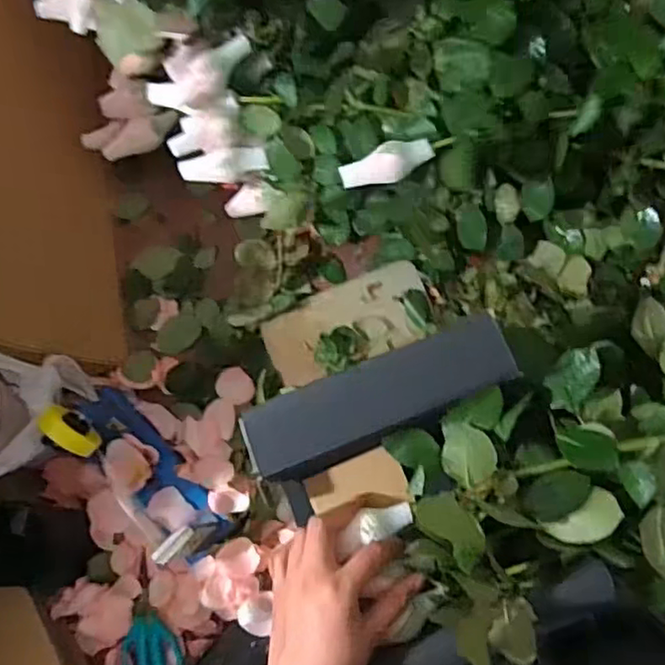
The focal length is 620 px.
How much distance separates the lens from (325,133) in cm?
63.5

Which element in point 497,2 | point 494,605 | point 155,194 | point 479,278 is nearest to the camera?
point 494,605

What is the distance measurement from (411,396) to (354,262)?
261 mm

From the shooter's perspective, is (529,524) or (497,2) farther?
(497,2)

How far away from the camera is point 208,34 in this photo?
1.919 ft

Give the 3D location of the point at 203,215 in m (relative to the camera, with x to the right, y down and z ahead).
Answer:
(-0.147, -0.131, 0.751)

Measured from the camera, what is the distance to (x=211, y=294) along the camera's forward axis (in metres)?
0.72

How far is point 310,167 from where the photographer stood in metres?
0.64

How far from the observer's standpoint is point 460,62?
60.5cm

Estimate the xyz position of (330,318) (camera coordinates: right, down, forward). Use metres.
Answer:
(-0.001, -0.013, 0.667)

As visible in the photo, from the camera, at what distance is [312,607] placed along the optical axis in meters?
0.42

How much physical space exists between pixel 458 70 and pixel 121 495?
523mm

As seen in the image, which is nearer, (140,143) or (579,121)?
(579,121)

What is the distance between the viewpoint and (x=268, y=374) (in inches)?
26.25

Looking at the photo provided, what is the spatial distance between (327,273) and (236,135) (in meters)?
0.16

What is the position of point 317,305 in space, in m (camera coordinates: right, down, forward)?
(-0.014, -0.026, 0.674)

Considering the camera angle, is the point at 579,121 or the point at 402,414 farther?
the point at 579,121

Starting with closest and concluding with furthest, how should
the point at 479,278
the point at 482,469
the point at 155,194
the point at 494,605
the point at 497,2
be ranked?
1. the point at 494,605
2. the point at 482,469
3. the point at 497,2
4. the point at 479,278
5. the point at 155,194

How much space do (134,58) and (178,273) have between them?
21.7 cm

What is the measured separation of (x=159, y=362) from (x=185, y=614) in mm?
268

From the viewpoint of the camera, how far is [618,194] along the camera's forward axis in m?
0.64

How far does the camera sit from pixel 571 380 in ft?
1.61

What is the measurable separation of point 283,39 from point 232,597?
53.1 cm
